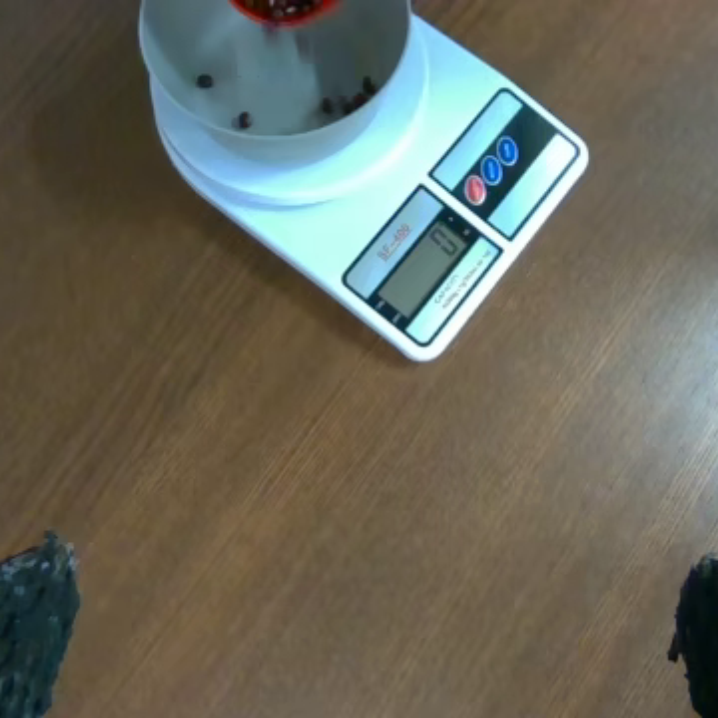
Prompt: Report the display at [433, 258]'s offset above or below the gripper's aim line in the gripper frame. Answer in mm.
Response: down 27 mm

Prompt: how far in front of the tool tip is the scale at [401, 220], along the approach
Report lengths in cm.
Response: 26.0 cm

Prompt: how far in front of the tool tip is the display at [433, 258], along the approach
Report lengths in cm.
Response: 25.1 cm

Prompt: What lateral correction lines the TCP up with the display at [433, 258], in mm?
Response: right 23 mm

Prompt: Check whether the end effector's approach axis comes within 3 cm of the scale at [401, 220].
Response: yes

